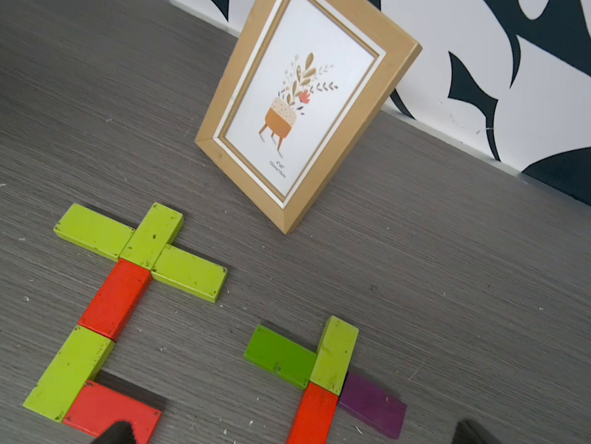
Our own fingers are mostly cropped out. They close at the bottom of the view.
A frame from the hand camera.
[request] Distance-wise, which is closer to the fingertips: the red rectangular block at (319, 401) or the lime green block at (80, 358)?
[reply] Looking at the red rectangular block at (319, 401) and the lime green block at (80, 358), the one closer to the robot's fingers is the red rectangular block.
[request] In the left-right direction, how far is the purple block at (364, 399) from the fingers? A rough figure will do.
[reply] The left/right gap between the gripper fingers and the purple block at (364, 399) measures 5 cm to the right.
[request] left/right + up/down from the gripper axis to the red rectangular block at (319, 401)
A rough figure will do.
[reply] The sideways and vertical offset from the gripper's axis to the red rectangular block at (319, 401) is 1 cm to the right and 14 cm down.
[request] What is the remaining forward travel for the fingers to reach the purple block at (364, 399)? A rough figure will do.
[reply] Only counting the approach direction, the purple block at (364, 399) is forward of the fingertip plane by 14 cm.
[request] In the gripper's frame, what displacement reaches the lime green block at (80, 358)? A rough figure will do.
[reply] In the end effector's own frame, reaching the lime green block at (80, 358) takes a move of 17 cm to the left, 10 cm down and 13 cm forward.
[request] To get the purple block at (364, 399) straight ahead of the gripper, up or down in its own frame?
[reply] To aim directly at the purple block at (364, 399), the end effector must shift, in its own frame, down.
